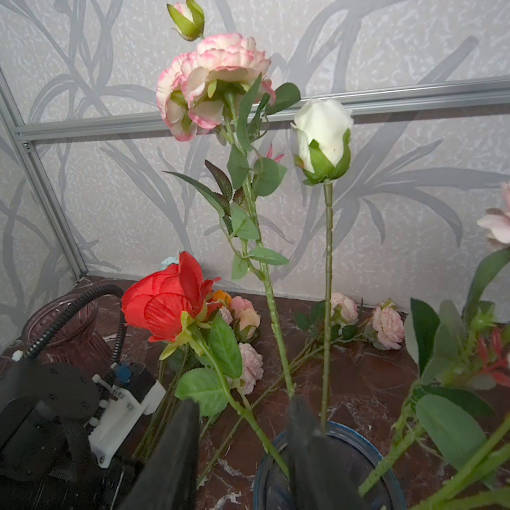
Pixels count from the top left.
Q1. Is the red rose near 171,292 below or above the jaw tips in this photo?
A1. Above

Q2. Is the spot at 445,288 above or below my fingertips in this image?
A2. Above

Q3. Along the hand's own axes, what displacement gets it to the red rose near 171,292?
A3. Left: 5.1 cm, then down: 6.5 cm, then forward: 14.1 cm

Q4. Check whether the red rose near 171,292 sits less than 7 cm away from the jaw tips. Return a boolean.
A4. False

